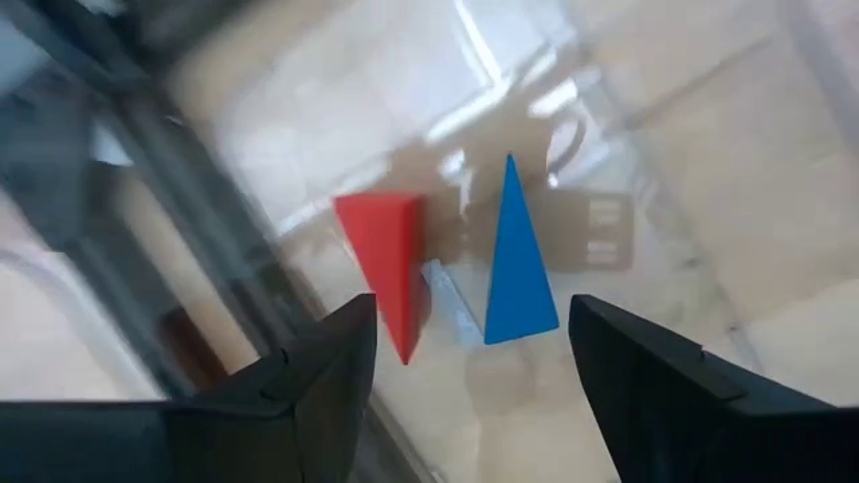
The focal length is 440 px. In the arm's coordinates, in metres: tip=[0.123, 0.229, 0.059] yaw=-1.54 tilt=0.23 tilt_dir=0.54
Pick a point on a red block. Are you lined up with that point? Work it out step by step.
Red block: at (380, 216)
Going straight down, the gripper lands at: (477, 267)
Gap right in the image ~ -0.031 m
Gap up in the image ~ 0.024 m
Image right, in the arm's axes = (cos(yaw), sin(yaw)) = (cos(-1.54), sin(-1.54)) = (0.031, -1.000)
Image up, in the arm's axes = (-sin(yaw), cos(yaw)) = (1.000, 0.031)
Move = gap right * image right + gap up * image up = -0.031 * (0.031, -1.000) + 0.024 * (1.000, 0.031) = (0.023, 0.032) m
Goal = tip + move = (0.123, 0.229) + (0.023, 0.032) = (0.146, 0.261) m
Length of the move = sqrt(0.023**2 + 0.032**2) = 0.039 m
Lined up (within 0.02 m)? 0.039 >= 0.02, so no
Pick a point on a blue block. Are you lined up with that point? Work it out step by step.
Blue block: at (520, 310)
Going straight down, the gripper lands at: (477, 267)
Gap right in the image ~ 0.015 m
Gap up in the image ~ -0.007 m
Image right, in the arm's axes = (cos(yaw), sin(yaw)) = (cos(-1.54), sin(-1.54)) = (0.031, -1.000)
Image up, in the arm's axes = (-sin(yaw), cos(yaw)) = (1.000, 0.031)
Move = gap right * image right + gap up * image up = 0.015 * (0.031, -1.000) + (-0.007) * (1.000, 0.031) = (-0.007, -0.015) m
Goal = tip + move = (0.123, 0.229) + (-0.007, -0.015) = (0.116, 0.214) m
Length of the move = sqrt((-0.007)**2 + (-0.015)**2) = 0.017 m
Lined up (within 0.02 m)? 0.017 < 0.02, so yes
